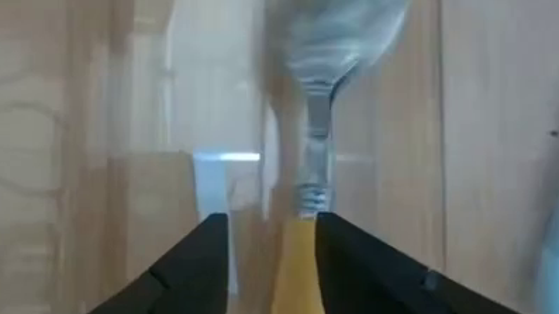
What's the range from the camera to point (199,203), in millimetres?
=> 137 millimetres.
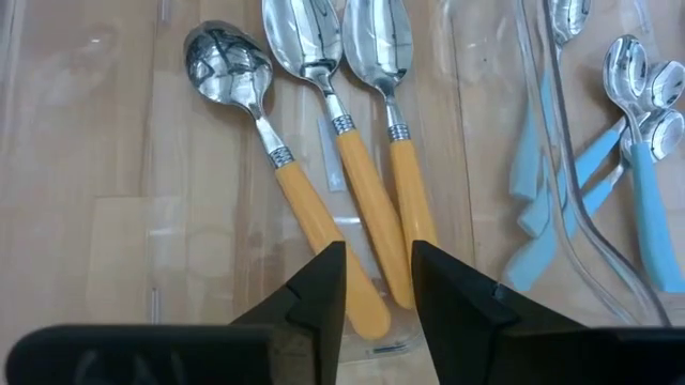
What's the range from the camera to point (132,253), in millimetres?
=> 169 millimetres.
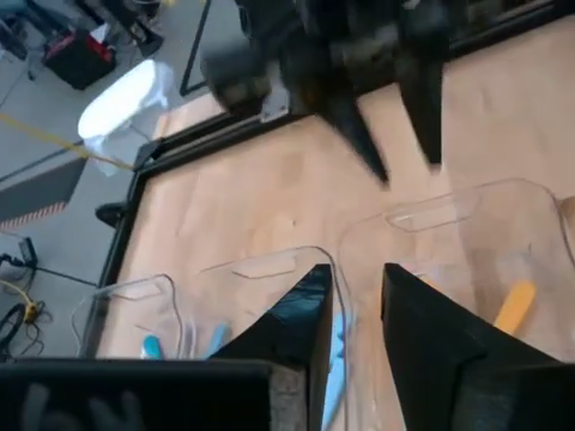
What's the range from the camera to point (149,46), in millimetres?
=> 3376 millimetres.
